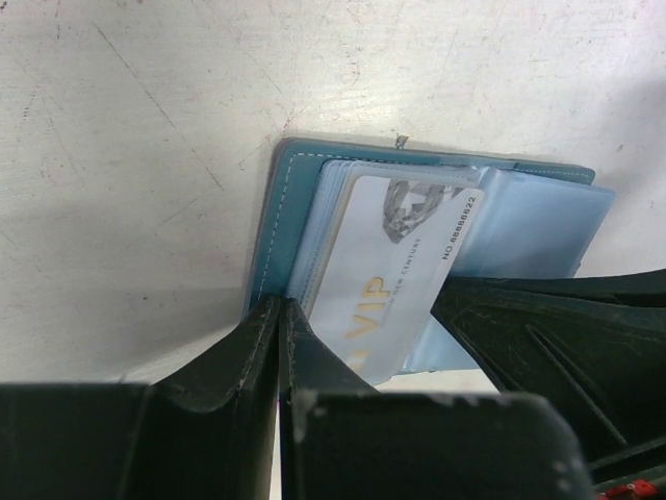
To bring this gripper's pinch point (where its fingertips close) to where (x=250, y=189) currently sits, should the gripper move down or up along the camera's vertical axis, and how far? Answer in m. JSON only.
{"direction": "up", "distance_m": 0.036}

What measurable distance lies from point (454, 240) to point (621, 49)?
10.3cm

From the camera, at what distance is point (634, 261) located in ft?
0.96

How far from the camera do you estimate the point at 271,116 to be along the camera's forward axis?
0.393 feet

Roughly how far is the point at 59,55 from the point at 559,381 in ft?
0.59

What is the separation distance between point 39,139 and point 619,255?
300 millimetres

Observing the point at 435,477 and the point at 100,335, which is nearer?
the point at 435,477

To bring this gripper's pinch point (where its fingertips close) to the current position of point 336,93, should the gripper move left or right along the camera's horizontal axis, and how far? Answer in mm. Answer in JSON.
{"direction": "right", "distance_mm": 19}

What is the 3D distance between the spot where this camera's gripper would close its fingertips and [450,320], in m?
0.07

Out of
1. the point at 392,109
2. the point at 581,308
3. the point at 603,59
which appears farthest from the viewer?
the point at 603,59

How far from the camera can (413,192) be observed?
0.14m

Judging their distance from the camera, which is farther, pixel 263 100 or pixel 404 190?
pixel 404 190

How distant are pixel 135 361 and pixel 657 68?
9.34 inches

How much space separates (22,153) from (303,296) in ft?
0.29

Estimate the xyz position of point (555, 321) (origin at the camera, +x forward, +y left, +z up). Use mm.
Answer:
(165, -78, -25)

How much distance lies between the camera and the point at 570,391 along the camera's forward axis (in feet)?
0.54

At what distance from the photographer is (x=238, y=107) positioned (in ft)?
0.37

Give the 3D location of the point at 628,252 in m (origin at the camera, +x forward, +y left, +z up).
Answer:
(0.283, -0.175, -0.002)

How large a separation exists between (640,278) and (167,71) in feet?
0.57

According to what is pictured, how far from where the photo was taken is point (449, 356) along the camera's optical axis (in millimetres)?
210

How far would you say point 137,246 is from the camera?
0.386 ft

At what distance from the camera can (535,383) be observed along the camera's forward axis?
0.560 feet

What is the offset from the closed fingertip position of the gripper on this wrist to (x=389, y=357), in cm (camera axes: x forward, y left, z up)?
(3.5, -4.1, -2.5)

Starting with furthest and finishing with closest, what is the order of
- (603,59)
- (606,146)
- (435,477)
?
(606,146) > (603,59) > (435,477)

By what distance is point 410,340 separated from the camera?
18.3 centimetres

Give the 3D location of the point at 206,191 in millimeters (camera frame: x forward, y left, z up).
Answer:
(120, 35, 16)
